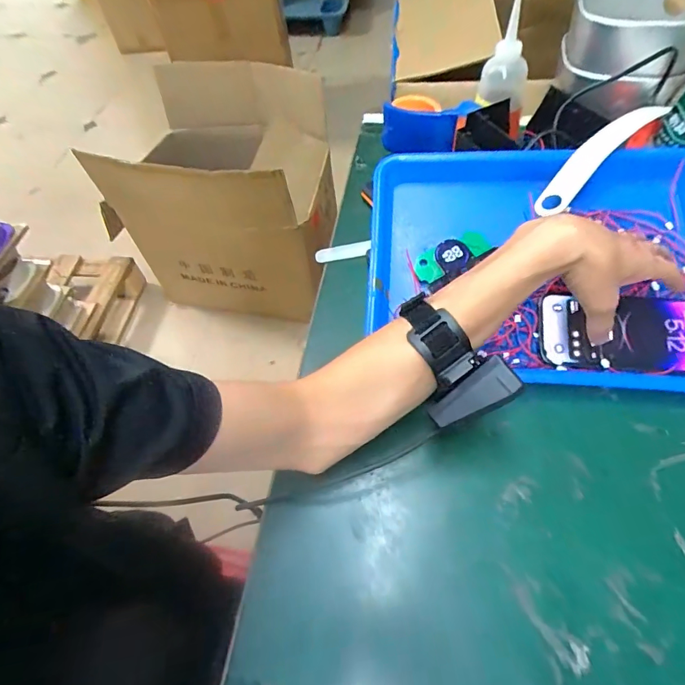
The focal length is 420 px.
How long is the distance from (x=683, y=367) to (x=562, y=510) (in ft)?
0.567

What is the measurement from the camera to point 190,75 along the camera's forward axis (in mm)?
1187

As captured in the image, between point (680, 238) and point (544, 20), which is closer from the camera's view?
point (680, 238)

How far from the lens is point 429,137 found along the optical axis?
564 mm

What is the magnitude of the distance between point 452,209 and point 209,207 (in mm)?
658

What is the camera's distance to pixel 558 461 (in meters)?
0.352

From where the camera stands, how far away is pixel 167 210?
98.7 cm

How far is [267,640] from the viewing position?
307 mm

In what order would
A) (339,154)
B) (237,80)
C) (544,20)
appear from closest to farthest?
1. (544,20)
2. (237,80)
3. (339,154)

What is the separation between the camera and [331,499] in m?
0.355

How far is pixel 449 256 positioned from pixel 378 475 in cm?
23.0

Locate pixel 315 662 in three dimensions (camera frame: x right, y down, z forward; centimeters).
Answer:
(-1.9, 22.6, 30.0)

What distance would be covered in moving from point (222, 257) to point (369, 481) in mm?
888

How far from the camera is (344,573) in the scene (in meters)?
0.330

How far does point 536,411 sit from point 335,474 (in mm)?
181

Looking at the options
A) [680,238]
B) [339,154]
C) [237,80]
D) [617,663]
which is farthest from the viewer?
[339,154]

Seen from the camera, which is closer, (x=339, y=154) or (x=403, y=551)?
(x=403, y=551)

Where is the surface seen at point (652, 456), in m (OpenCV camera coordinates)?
(0.258, 0.095, 0.353)

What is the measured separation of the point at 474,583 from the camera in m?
0.316

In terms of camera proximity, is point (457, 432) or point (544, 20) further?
point (544, 20)

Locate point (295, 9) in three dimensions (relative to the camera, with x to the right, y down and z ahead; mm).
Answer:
(-260, -1836, 2345)

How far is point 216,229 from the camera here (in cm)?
101.4

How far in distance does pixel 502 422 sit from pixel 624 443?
0.337 feet
